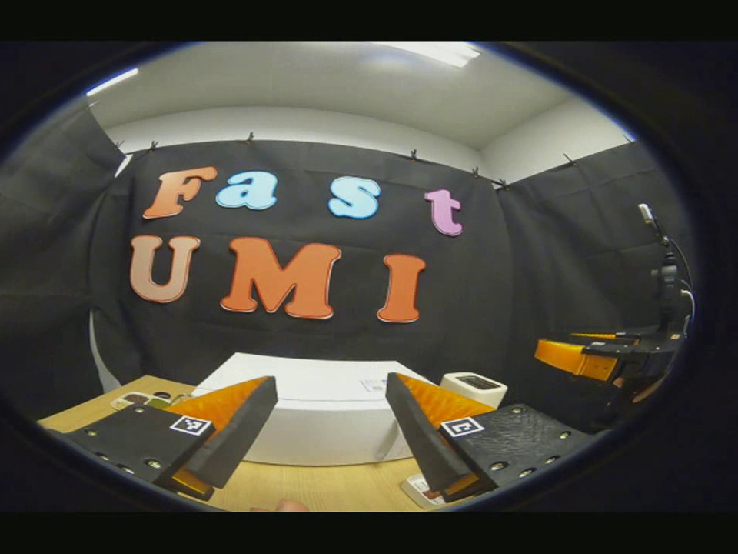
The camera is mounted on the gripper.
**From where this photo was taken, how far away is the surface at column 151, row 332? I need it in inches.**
Looks like 24.4 inches.

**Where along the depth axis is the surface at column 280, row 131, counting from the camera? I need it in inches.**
Maybe 45.2 inches.

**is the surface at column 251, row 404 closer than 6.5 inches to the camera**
yes

